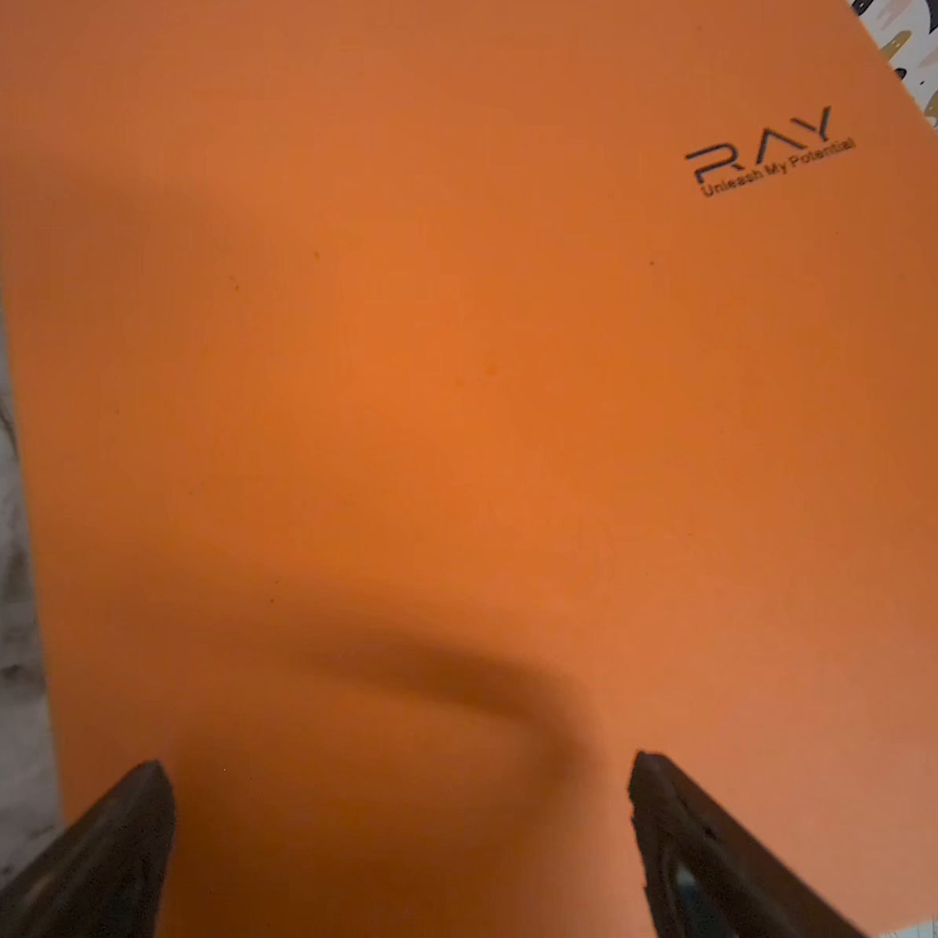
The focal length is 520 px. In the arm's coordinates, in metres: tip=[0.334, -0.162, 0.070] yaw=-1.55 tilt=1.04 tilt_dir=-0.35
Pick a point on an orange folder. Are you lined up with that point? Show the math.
Orange folder: at (542, 444)
Where the gripper would land, going straight down: (364, 795)
Gap right in the image ≈ 0.027 m
Gap up in the image ≈ 0.066 m
Image right, in the arm's axes = (cos(yaw), sin(yaw)) = (cos(-1.55), sin(-1.55)) = (0.021, -1.000)
Image up, in the arm's axes = (-sin(yaw), cos(yaw)) = (1.000, 0.021)
Move = gap right * image right + gap up * image up = 0.027 * (0.021, -1.000) + 0.066 * (1.000, 0.021) = (0.067, -0.026) m
Target = tip + move = (0.334, -0.162) + (0.067, -0.026) = (0.401, -0.188) m
Length of the move = sqrt(0.067^2 + (-0.026)^2) = 0.072 m
Lined up (within 0.02 m)? 0.072 >= 0.02, so no
